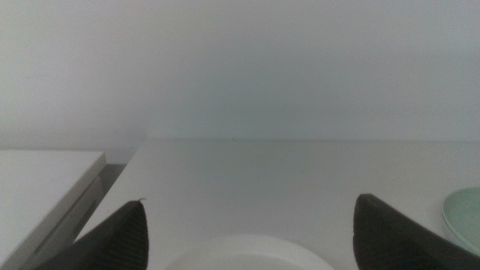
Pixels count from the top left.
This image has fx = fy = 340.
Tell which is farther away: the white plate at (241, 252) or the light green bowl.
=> light green bowl
